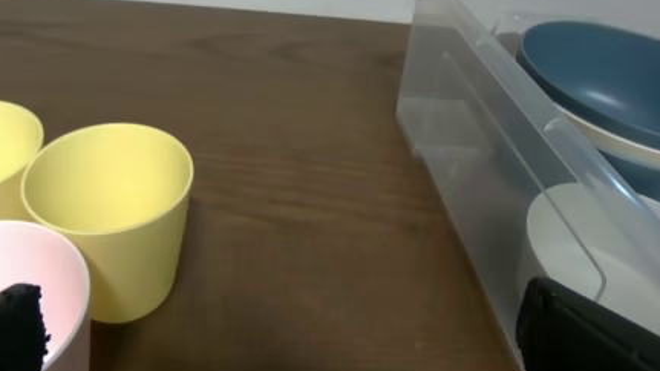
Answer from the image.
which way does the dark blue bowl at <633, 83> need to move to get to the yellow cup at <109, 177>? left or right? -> left
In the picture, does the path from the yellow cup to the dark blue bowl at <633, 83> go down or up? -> up
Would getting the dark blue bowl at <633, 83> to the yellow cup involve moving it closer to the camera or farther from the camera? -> closer
